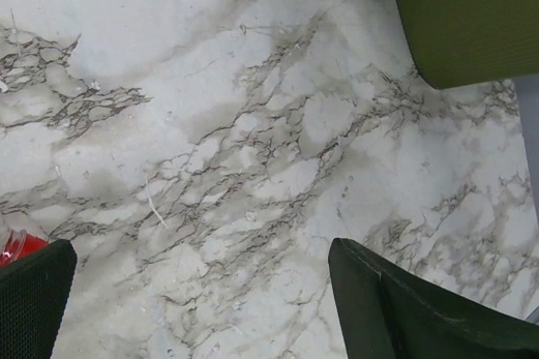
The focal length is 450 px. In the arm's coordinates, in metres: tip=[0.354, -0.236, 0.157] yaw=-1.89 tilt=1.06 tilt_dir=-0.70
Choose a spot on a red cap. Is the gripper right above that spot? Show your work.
Red cap: pixel (25, 239)
Spot straight below the gripper: (74, 238)
Offset right in the picture ≈ -0.035 m
Offset up in the picture ≈ 0.001 m
Picture right, in the arm's axes = (cos(yaw), sin(yaw)) = (cos(-1.89), sin(-1.89)) = (-0.314, -0.949)
Picture up, in the arm's axes = (-sin(yaw), cos(yaw)) = (0.949, -0.314)
Move = offset right * picture right + offset up * picture up = -0.035 * (-0.314, -0.949) + 0.001 * (0.949, -0.314) = (0.012, 0.033) m
Target = tip + move = (0.354, -0.236) + (0.012, 0.033) = (0.366, -0.203) m
Distance to move = sqrt(0.012^2 + 0.033^2) = 0.035 m
Lined up (within 0.02 m)? 0.035 >= 0.02, so no
